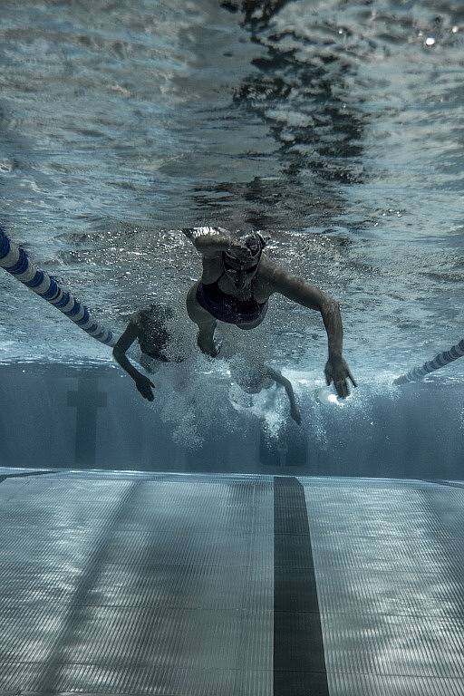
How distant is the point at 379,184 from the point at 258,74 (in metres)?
2.25

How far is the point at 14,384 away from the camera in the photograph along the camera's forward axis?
43844mm

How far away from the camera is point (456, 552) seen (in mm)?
4785

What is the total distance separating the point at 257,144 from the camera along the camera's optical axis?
4.91 meters

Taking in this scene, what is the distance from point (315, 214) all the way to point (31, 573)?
15.2ft

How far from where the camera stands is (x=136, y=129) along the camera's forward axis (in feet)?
15.6

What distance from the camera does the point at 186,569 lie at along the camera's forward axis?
447 cm

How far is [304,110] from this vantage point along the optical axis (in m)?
4.35

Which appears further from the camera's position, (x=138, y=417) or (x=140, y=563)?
(x=138, y=417)

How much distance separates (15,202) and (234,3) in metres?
4.08

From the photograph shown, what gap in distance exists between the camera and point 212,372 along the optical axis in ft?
85.7

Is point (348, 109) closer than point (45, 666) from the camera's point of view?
No

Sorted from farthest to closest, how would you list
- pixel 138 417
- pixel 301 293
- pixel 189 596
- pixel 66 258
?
pixel 138 417 → pixel 66 258 → pixel 301 293 → pixel 189 596

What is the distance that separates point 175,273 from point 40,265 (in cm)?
211

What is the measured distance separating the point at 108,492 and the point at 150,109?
4219 millimetres

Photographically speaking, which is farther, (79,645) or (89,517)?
(89,517)

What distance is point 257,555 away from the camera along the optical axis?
471 cm

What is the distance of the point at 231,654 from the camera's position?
3.40 m

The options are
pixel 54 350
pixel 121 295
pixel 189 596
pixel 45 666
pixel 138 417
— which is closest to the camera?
pixel 45 666

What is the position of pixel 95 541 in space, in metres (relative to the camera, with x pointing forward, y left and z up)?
(5.01, 1.20, -1.70)

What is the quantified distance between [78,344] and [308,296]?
1530 centimetres

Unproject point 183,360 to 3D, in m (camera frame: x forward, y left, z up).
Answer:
(17.05, 1.45, -0.37)

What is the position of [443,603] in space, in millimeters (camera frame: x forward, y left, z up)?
(3941, -1460, -1760)
